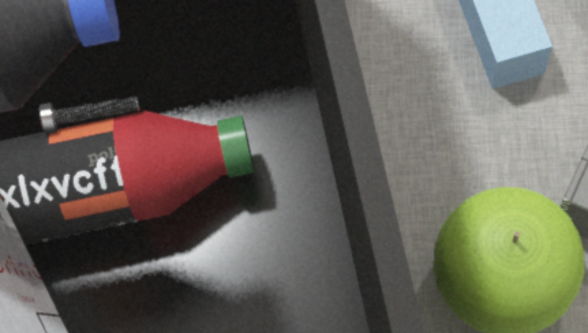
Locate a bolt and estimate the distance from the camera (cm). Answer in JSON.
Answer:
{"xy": [83, 112], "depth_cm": 58.9}

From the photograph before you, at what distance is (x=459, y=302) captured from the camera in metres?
0.548

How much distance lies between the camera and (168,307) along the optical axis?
0.604 metres

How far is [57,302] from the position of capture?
0.610m

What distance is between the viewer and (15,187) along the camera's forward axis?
0.577 metres

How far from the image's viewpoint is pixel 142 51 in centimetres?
66.0
